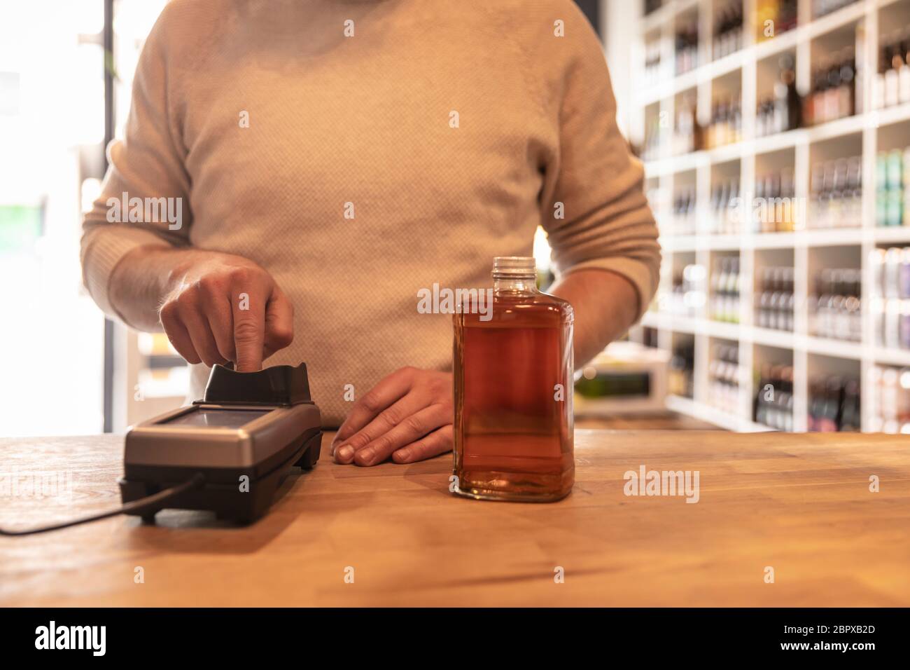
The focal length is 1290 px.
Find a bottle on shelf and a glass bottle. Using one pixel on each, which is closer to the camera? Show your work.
Bottle on shelf: pixel (781, 103), depth ≈ 439.9 cm
Glass bottle: pixel (515, 391), depth ≈ 108.8 cm
Comparison: 108.8 < 439.9
Closer: glass bottle
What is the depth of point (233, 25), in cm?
155.4
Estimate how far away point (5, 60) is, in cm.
435.2
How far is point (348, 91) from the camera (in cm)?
150.0
